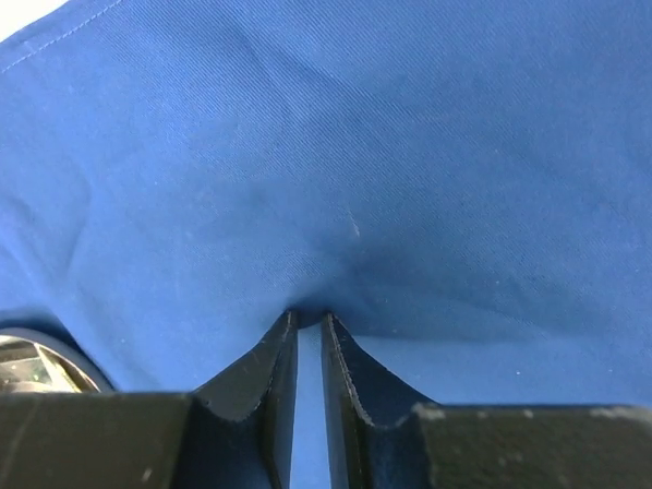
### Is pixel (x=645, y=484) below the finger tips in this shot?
yes

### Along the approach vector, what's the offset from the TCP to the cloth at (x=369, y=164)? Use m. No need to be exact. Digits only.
0.02

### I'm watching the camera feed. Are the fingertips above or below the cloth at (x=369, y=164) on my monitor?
below

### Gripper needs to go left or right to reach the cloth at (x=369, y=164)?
right

